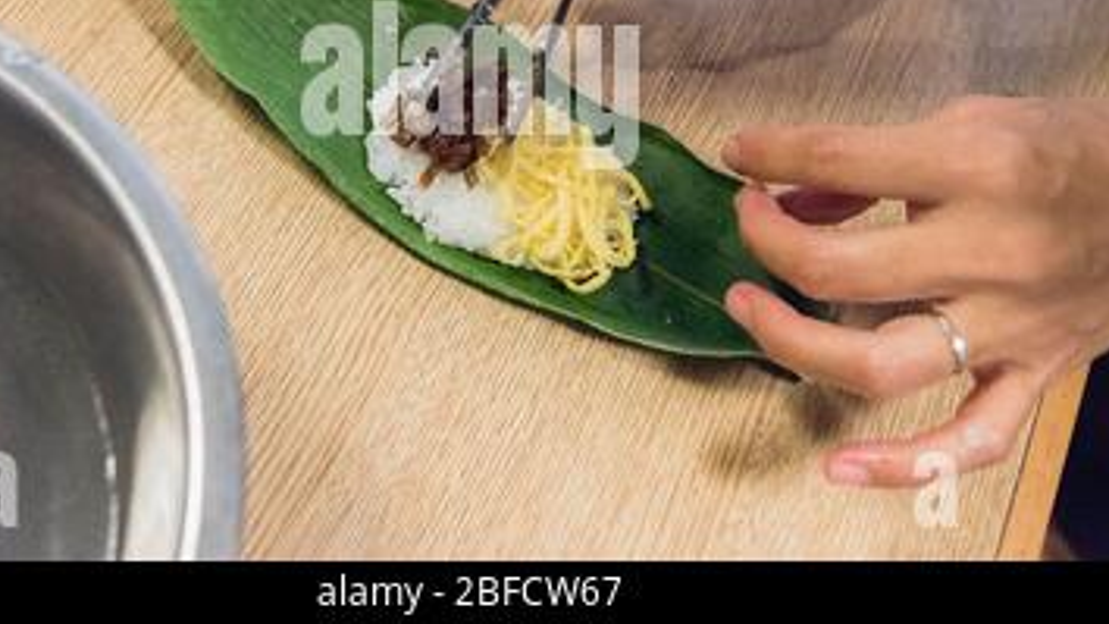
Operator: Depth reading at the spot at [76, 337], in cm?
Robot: 66 cm
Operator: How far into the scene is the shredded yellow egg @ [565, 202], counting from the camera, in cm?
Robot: 70 cm
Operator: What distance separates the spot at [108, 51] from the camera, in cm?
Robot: 73 cm
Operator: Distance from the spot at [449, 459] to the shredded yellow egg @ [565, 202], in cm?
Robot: 9 cm
